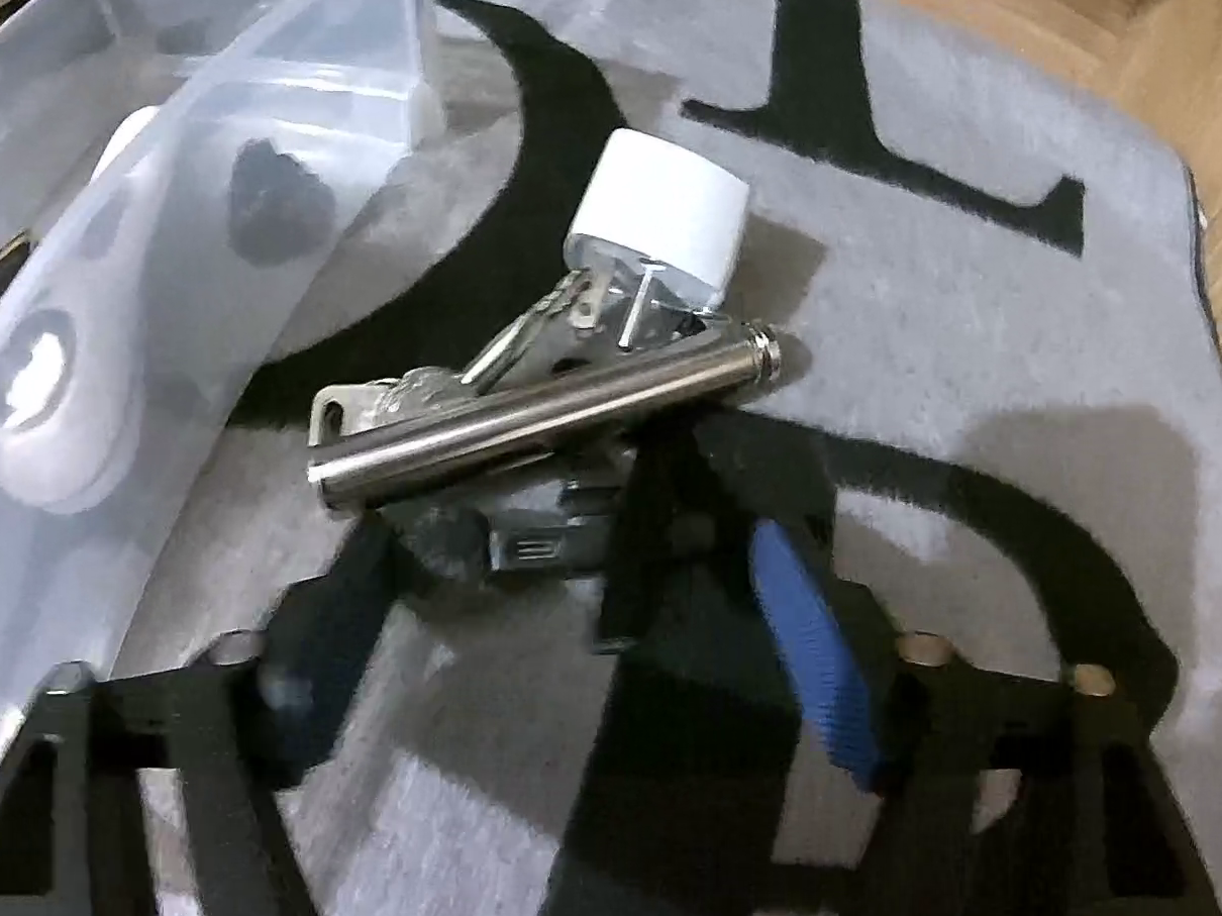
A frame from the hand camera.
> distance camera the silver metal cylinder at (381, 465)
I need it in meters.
0.119 m
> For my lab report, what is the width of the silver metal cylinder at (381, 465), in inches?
0.5 in
